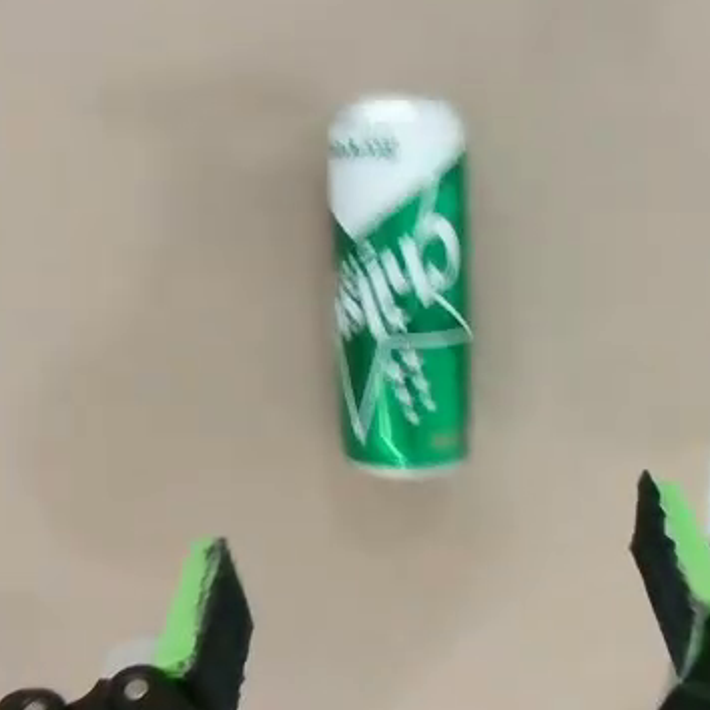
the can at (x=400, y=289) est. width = 0.049 meters
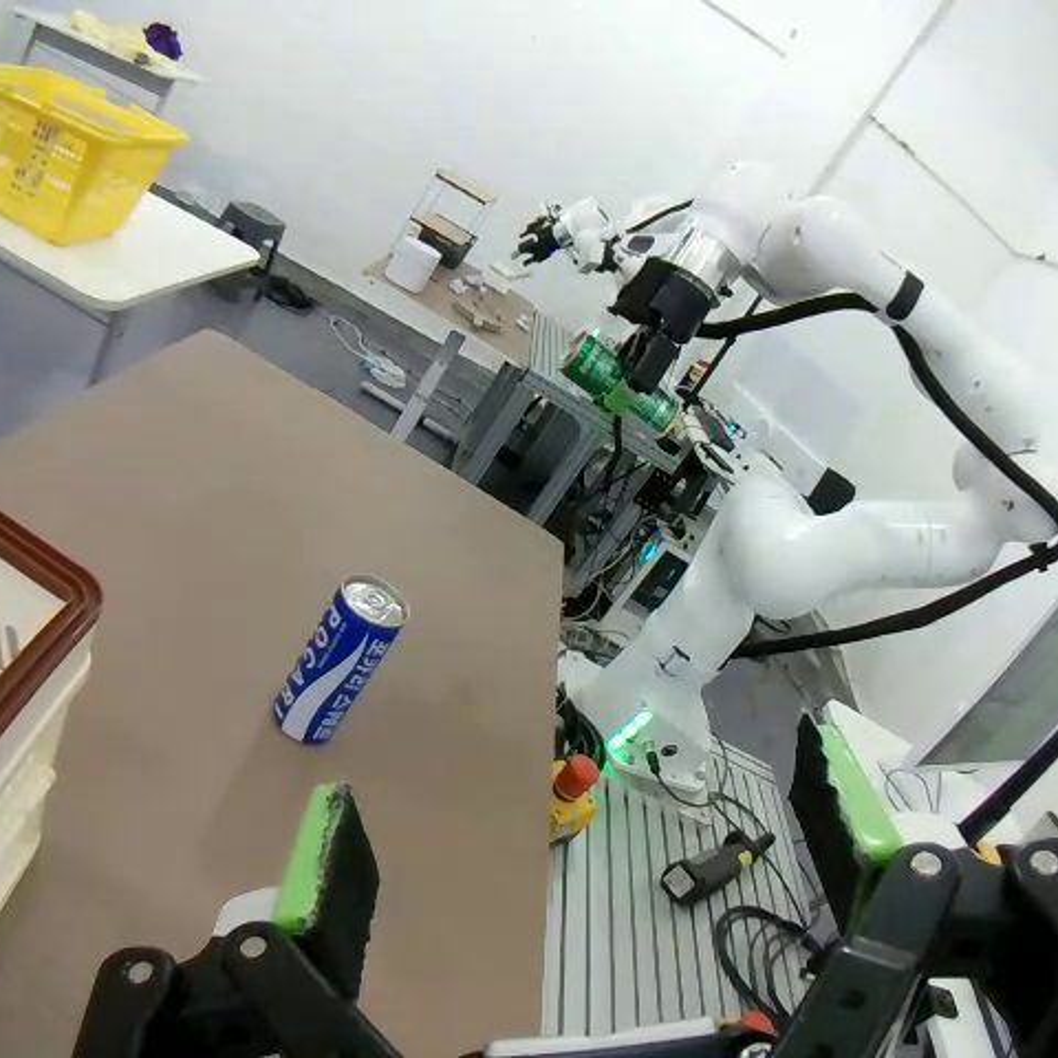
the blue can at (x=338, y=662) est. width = 0.047 meters
